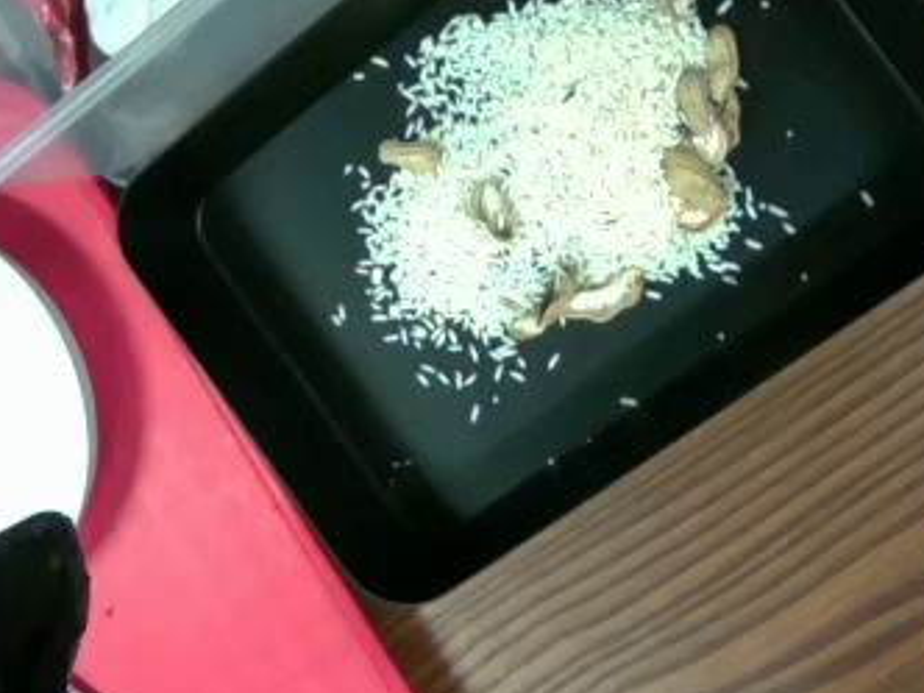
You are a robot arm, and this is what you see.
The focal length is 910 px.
Find: distance between gripper tips and the black tray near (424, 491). -> 269 mm.
